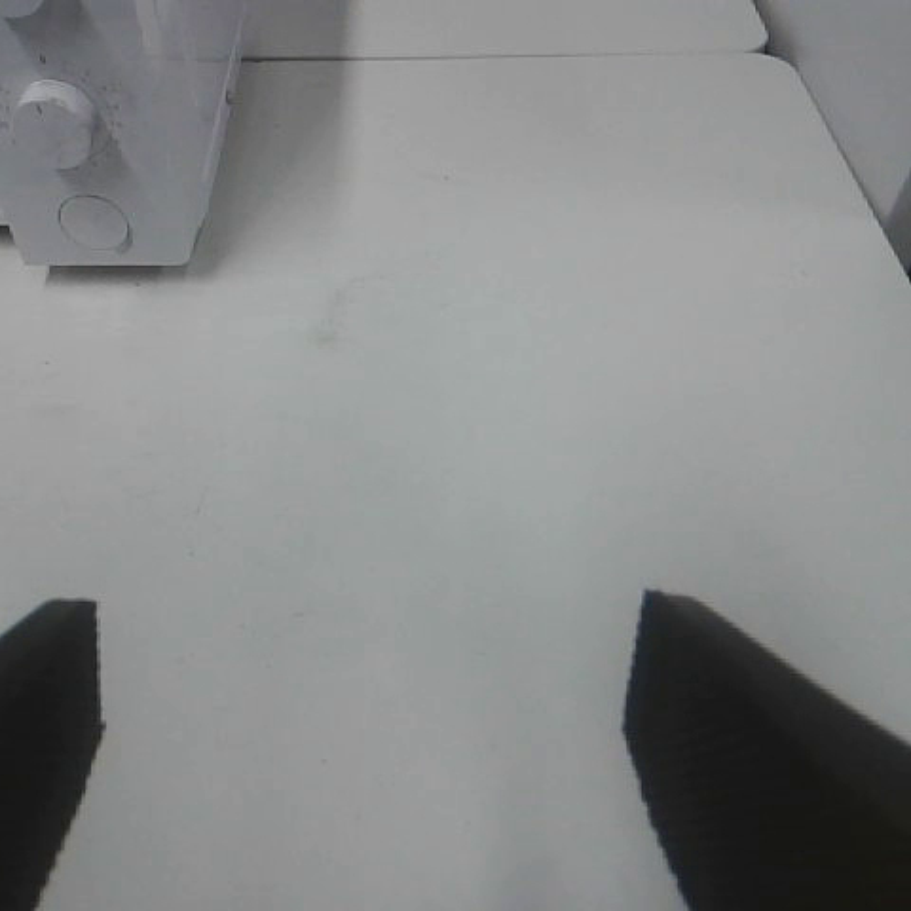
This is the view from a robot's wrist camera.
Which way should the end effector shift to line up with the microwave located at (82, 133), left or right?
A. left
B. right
A
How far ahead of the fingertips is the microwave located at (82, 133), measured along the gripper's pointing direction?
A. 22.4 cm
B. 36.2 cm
B
